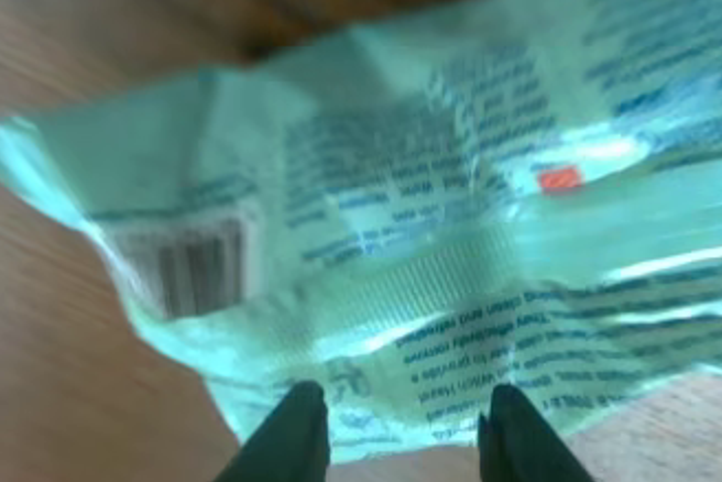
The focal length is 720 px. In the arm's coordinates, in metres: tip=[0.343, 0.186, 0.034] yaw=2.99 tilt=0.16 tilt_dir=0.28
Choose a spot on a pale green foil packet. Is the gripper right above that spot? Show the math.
Pale green foil packet: pixel (544, 190)
Where the gripper would land: (422, 310)
Gap right in the image: about 0.017 m
Gap up in the image: about 0.020 m
Image right, in the arm's axes = (cos(yaw), sin(yaw)) = (cos(2.99), sin(2.99)) = (-0.989, 0.151)
Image up, in the arm's axes = (-sin(yaw), cos(yaw)) = (-0.151, -0.989)
Move = gap right * image right + gap up * image up = 0.017 * (-0.989, 0.151) + 0.020 * (-0.151, -0.989) = (-0.020, -0.017) m
New position = tip + move = (0.343, 0.186) + (-0.020, -0.017) = (0.323, 0.169) m
Length of the move = sqrt((-0.020)^2 + (-0.017)^2) = 0.026 m
Lined up (within 0.02 m)? 0.026 >= 0.02, so no
